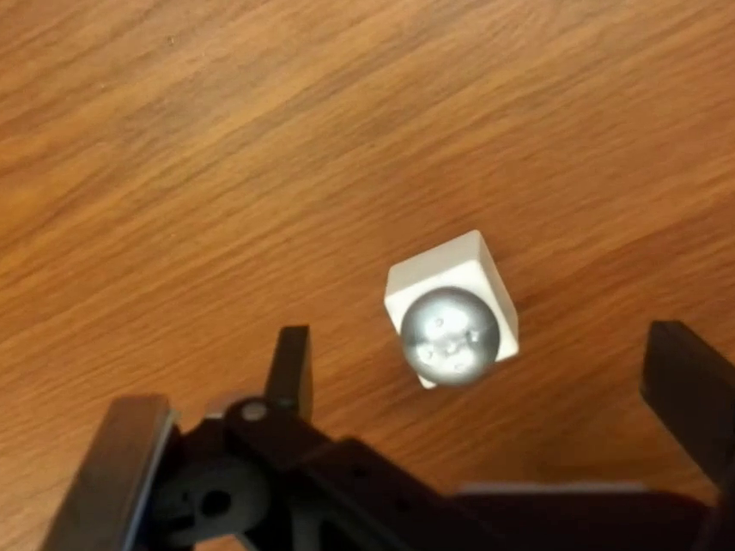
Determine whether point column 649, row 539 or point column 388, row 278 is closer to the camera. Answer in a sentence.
Point column 649, row 539 is closer to the camera.

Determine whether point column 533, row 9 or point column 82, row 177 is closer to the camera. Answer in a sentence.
Point column 533, row 9 is closer to the camera.

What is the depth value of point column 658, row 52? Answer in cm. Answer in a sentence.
It's roughly 21.7 cm from the lens.

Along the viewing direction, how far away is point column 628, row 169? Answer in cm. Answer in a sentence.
It's 22.4 cm away.

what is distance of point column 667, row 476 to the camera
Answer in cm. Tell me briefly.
Roughly 23.8 cm from the viewpoint.

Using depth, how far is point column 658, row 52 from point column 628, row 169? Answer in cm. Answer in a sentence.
They're about 4.0 cm apart.

